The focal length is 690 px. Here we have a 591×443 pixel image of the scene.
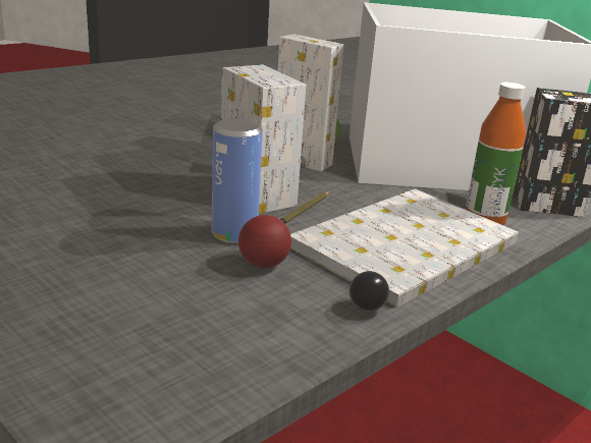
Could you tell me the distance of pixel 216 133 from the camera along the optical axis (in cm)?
74.2

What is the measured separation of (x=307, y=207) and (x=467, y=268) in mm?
224

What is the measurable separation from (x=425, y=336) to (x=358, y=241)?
0.149m

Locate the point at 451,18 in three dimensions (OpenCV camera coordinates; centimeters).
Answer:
(24.6, -31.8, 107.3)

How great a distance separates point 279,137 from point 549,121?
0.352 metres

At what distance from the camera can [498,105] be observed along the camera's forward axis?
2.730 ft

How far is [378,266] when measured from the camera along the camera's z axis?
0.735m

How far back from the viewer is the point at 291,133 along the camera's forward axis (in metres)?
0.846

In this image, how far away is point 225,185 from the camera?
75.8 centimetres

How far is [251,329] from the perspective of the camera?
2.105 feet

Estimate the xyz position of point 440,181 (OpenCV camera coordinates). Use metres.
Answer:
(0.209, -0.057, 0.983)

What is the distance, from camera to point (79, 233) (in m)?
0.790

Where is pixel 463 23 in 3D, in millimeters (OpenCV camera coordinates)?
(264, -311, 1076)

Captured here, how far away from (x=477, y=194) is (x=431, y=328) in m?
0.253

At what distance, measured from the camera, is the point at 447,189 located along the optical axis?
0.985 m

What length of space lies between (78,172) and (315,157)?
1.068 feet

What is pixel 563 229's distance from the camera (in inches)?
34.98
